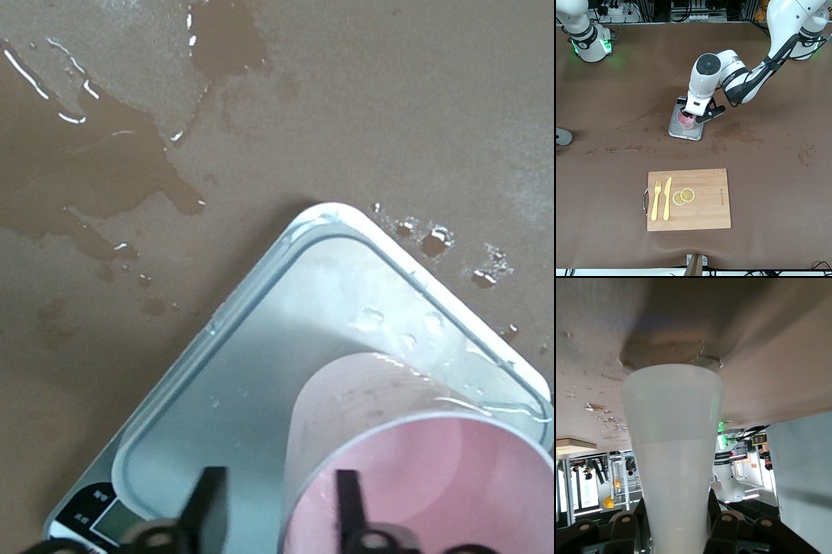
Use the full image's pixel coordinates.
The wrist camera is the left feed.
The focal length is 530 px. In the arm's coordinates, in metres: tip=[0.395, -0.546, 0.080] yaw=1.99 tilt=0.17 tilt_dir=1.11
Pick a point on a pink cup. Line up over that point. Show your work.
Pink cup: pixel (447, 492)
Spot straight below the gripper: (279, 519)
Gap right in the picture ≈ 0.066 m
Gap up in the picture ≈ -0.015 m (measured in the arm's xy plane; from this camera angle, the point appears above the landing spot)
Picture right, in the arm's axes = (cos(yaw), sin(yaw)) = (cos(1.99), sin(1.99)) = (-0.407, 0.913)
Picture up, in the arm's axes = (-sin(yaw), cos(yaw)) = (-0.913, -0.407)
Move = gap right × picture right + gap up × picture up = 0.066 × (-0.407, 0.913) + (-0.015) × (-0.913, -0.407) = (-0.013, 0.066) m
New position = tip + move = (0.395, -0.546) + (-0.013, 0.066) = (0.382, -0.480) m
Distance to move = √((-0.013)² + 0.066²) = 0.067 m
Lined up before moving (within 0.02 m)? 0.067 ≥ 0.02, so no
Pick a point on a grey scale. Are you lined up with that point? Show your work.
Grey scale: pixel (242, 396)
Spot straight below the gripper: (279, 519)
Gap right in the picture ≈ -0.011 m
Gap up in the picture ≈ 0.022 m
Picture right, in the arm's axes = (cos(yaw), sin(yaw)) = (cos(1.99), sin(1.99)) = (-0.407, 0.913)
Picture up, in the arm's axes = (-sin(yaw), cos(yaw)) = (-0.913, -0.407)
Move = gap right × picture right + gap up × picture up = -0.011 × (-0.407, 0.913) + 0.022 × (-0.913, -0.407) = (-0.016, -0.019) m
New position = tip + move = (0.395, -0.546) + (-0.016, -0.019) = (0.379, -0.565) m
Distance to move = √((-0.016)² + (-0.019)²) = 0.025 m
Lined up (within 0.02 m)? 0.025 ≥ 0.02, so no
